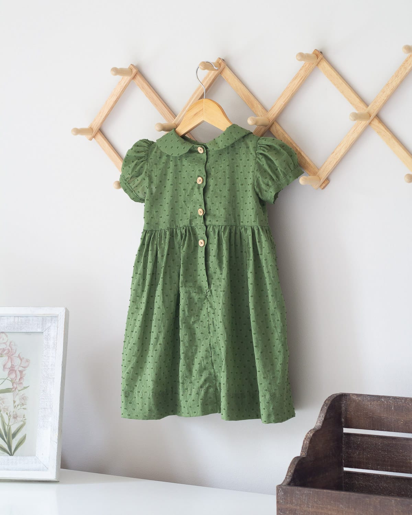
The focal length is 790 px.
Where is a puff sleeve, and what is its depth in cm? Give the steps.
Location: (274, 168)
Edges: (269, 202), (277, 139)
Apparent size = √((277 - 269)² + (202 - 139)²) = 64 px
Physical size ≈ 10.5 cm
Distance = focal length · physical size / apparent size = 790 · 10.5 / 64 = 129.6 cm
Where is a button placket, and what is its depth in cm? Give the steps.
Location: (201, 212)
Edges: (199, 145), (206, 289)
Apparent size = √((206 - 199)² + (289 - 145)²) = 144 px
Physical size ≈ 24.5 cm
Distance = focal length · physical size / apparent size = 790 · 24.5 / 144 = 134.4 cm
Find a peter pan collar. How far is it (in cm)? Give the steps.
Location: (188, 143)
Edges: (158, 146), (252, 133)
Apparent size = √((252 - 158)² + (146 - 133)²) = 95 px
Physical size ≈ 16.2 cm
Distance = focal length · physical size / apparent size = 790 · 16.2 / 95 = 134.7 cm
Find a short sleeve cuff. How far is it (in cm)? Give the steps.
Location: (284, 182)
Edges: (269, 196), (300, 168)
Apparent size = √((300 - 269)² + (196 - 168)²) = 42 px
Physical size ≈ 7.0 cm
Distance = focal length · physical size / apparent size = 790 · 7.0 / 42 = 131.7 cm
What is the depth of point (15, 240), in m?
1.619
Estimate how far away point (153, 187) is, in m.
1.373
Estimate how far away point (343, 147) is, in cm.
129.3
